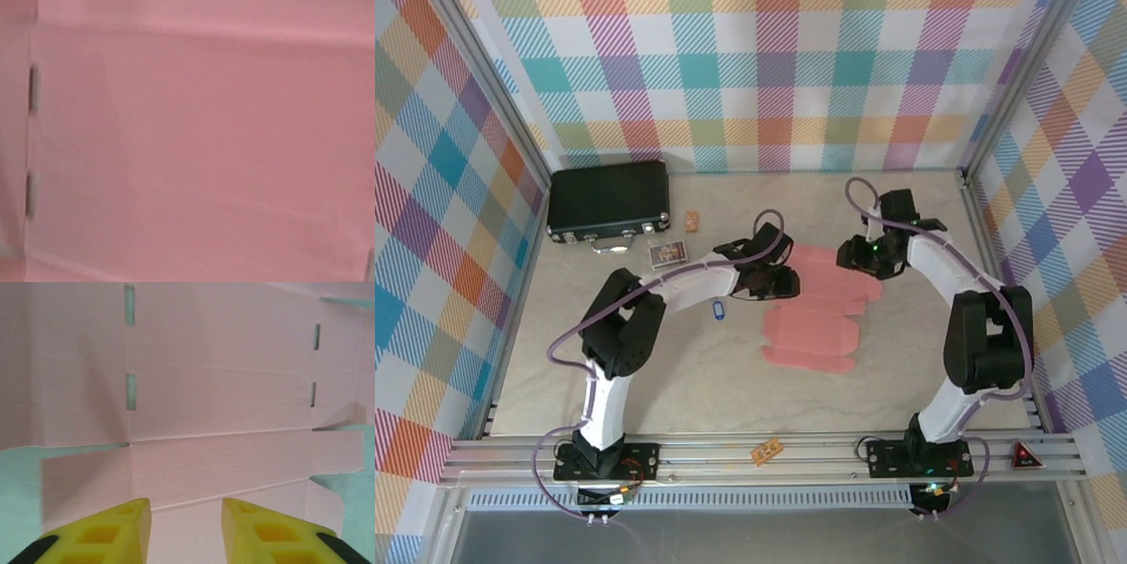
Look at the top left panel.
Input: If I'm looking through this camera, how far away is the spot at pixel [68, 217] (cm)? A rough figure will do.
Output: 23 cm
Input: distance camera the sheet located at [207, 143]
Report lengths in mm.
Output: 200 mm
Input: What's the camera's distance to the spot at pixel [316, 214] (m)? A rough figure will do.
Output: 0.18 m
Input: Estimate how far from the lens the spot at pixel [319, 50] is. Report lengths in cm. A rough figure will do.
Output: 18 cm
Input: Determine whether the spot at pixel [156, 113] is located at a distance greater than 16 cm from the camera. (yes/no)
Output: yes
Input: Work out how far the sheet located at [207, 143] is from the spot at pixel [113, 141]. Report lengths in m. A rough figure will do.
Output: 0.04 m
